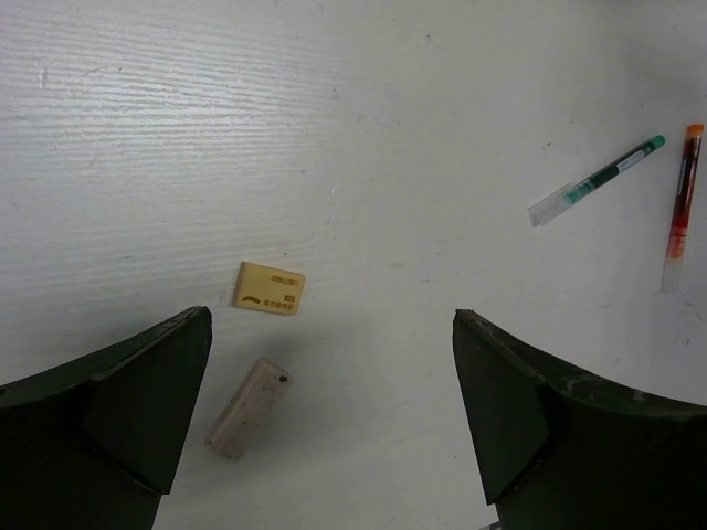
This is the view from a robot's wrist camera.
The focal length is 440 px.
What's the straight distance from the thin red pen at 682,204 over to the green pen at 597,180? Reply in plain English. Close to 110mm.
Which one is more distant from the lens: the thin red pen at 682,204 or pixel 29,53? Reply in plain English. Looks like the thin red pen at 682,204.
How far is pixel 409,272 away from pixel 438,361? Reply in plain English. Just about 65mm.
